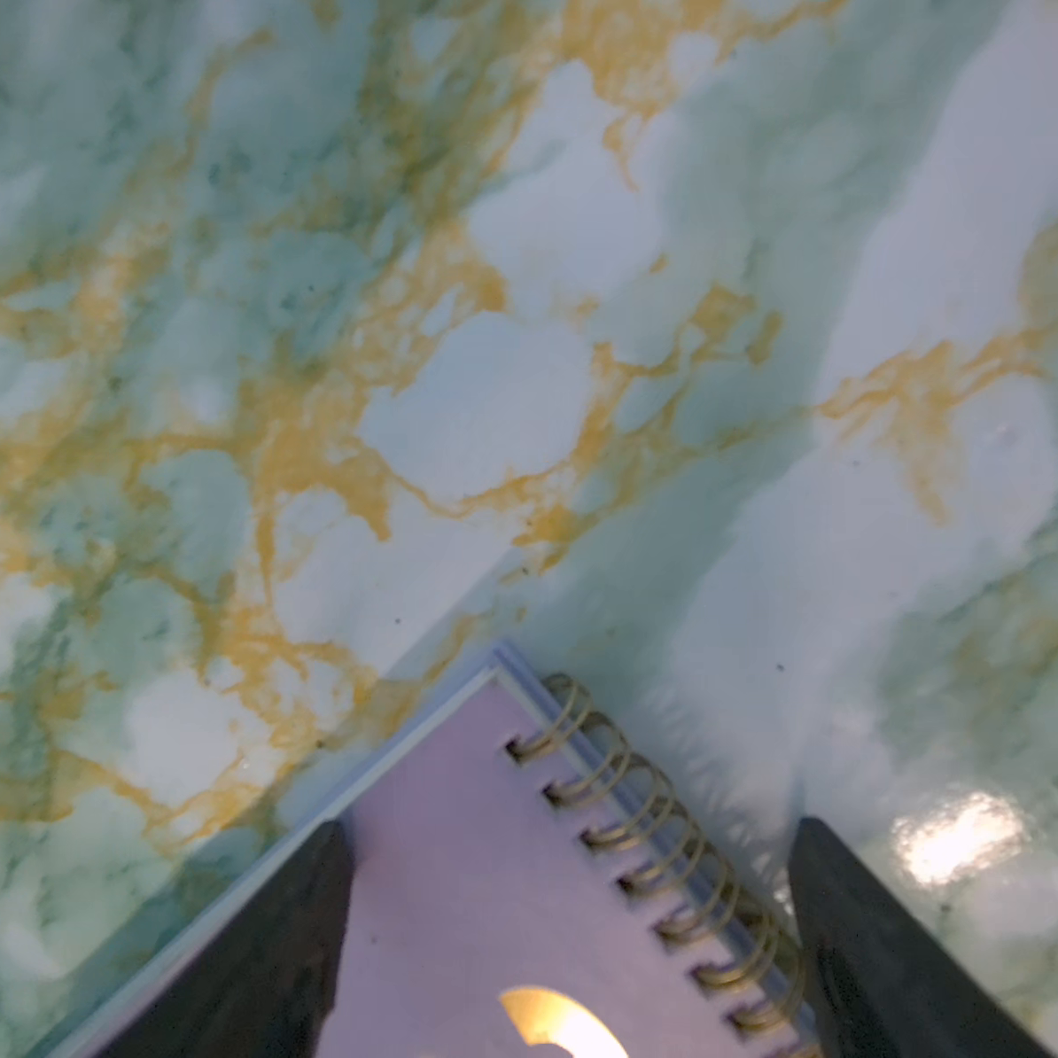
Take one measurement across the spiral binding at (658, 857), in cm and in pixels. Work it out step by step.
True size ≈ 1.6 cm
Edge pixels: (620, 888), (698, 825)
Size in the image = √((698 - 620)² + (888 - 825)²) = 100 px
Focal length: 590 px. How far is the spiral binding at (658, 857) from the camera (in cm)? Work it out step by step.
Depth = focal length · true size / size in the image = 590 · 1.6 / 100 = 9.4 cm
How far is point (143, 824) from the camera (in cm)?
11.7
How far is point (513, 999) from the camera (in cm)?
10.4
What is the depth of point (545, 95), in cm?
8.6
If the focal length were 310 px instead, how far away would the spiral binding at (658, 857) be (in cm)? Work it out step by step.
Depth = focal length · true size / size in the image = 310 · 1.6 / 100 = 5.0 cm
